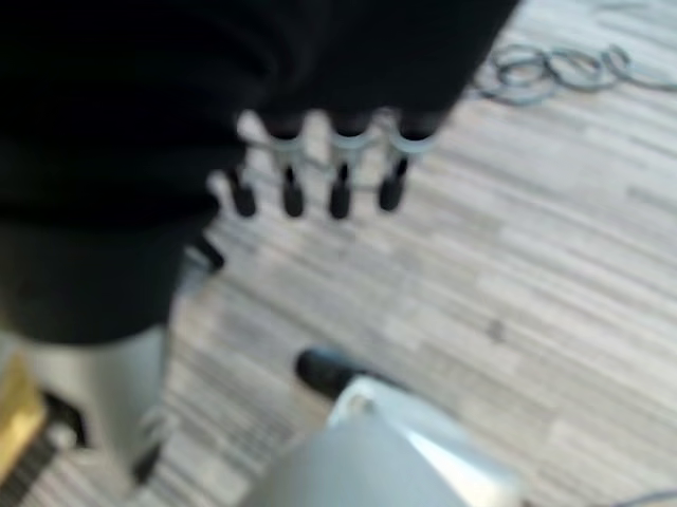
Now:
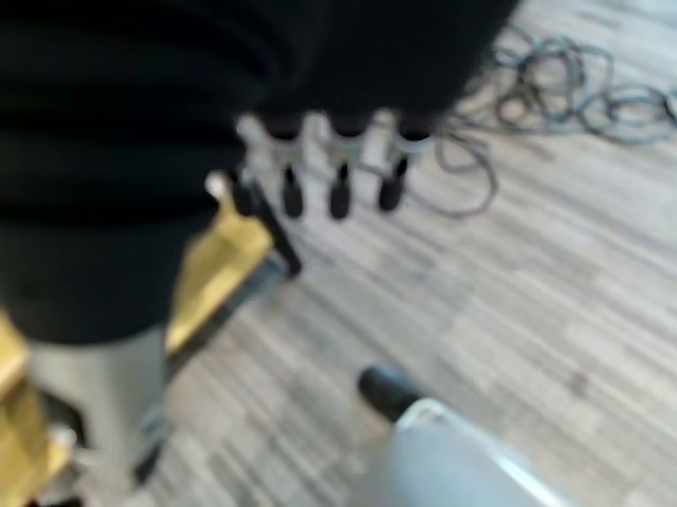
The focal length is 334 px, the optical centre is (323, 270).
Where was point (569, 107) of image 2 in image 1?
hidden
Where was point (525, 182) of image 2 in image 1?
[430, 149]
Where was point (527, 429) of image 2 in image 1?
[455, 380]
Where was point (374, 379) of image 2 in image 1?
[311, 361]
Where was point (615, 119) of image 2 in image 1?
[506, 83]
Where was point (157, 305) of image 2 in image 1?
on the gripper
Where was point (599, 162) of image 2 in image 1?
[494, 123]
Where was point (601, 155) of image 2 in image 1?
[495, 117]
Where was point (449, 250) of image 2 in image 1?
[368, 223]
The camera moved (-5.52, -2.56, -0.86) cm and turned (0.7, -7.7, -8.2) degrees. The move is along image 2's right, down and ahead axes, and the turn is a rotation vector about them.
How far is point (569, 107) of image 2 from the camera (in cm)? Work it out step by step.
In image 1: hidden, so can't triangulate
Depth by eye: about 73.1 cm
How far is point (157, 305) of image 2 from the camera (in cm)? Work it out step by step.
In image 1: it moves with the camera, so can't triangulate
Depth by eye: about 7.6 cm
